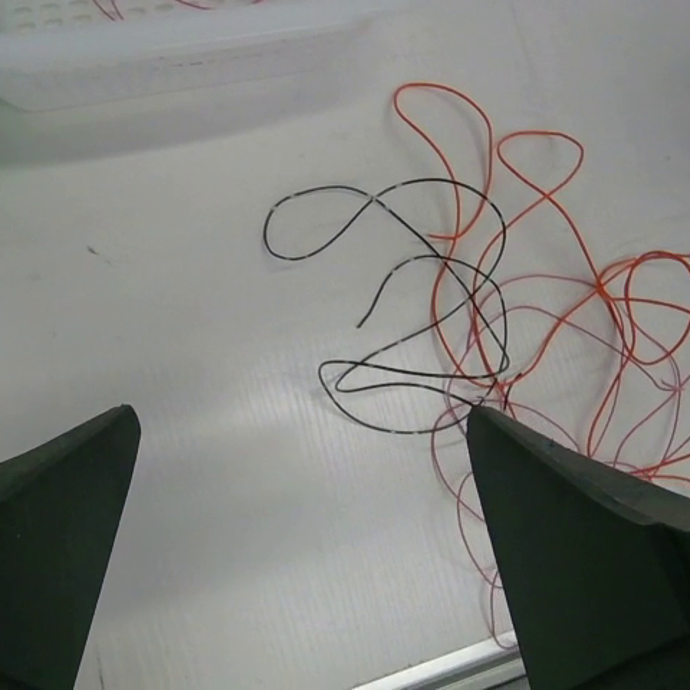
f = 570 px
**Question:** Of the two upright gridlines in a rule-of-thirds overlay, which one, left or right, is closer to the white perforated basket seen at (x=46, y=53)?
**Answer:** left

**Question:** Would turning the camera right swing it toward or away from the white perforated basket seen at (x=46, y=53)?
**Answer:** away from

